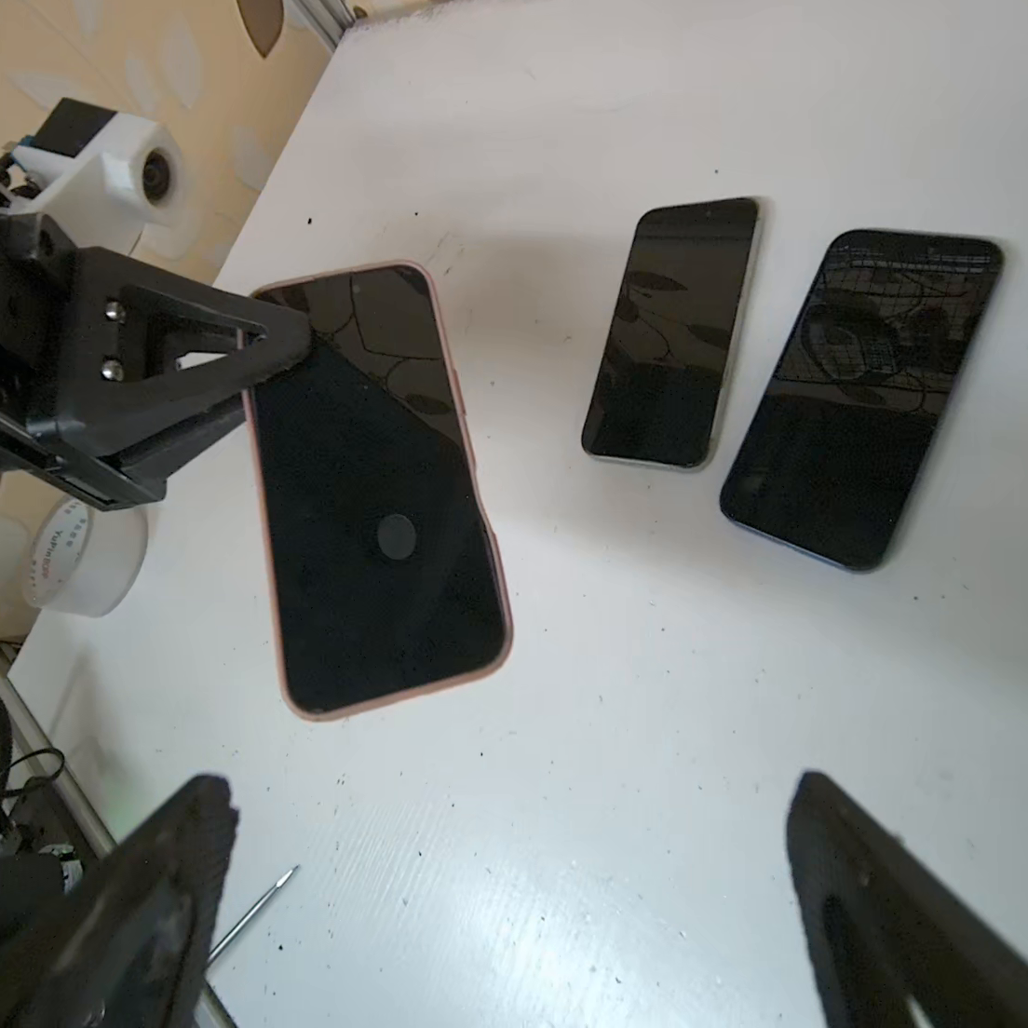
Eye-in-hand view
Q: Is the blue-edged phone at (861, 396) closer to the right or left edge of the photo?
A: right
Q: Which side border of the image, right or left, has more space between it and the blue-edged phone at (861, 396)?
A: left
